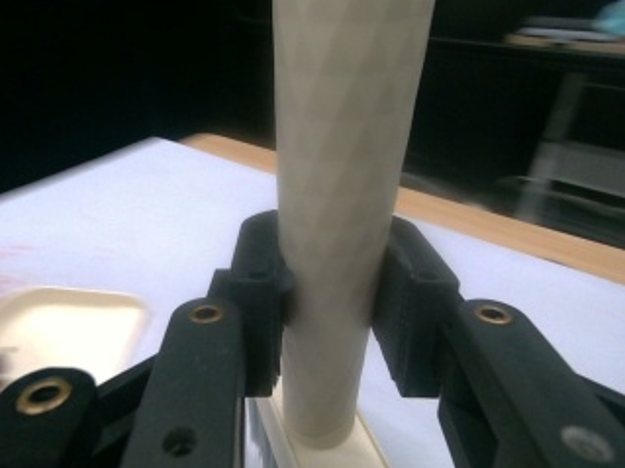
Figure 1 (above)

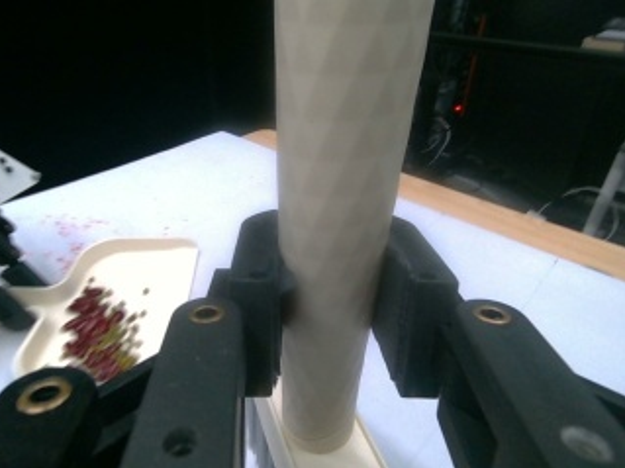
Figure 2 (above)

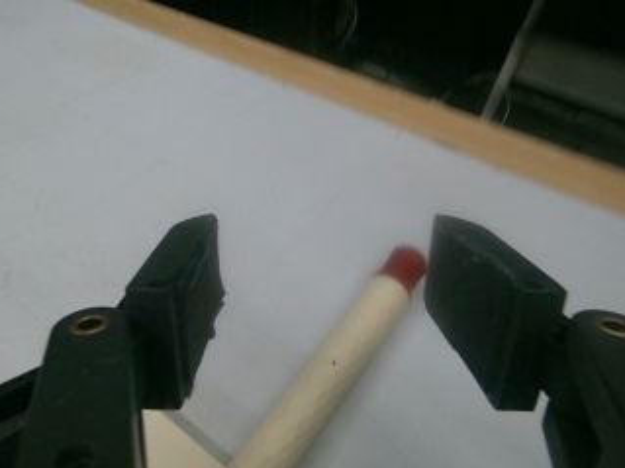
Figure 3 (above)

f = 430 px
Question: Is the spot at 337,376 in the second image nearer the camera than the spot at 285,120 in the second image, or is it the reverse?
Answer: spot at 285,120 in the second image

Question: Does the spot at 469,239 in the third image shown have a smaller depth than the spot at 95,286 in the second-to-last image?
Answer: yes

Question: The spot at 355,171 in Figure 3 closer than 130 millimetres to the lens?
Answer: no

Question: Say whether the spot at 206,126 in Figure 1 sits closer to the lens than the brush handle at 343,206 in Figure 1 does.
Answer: no

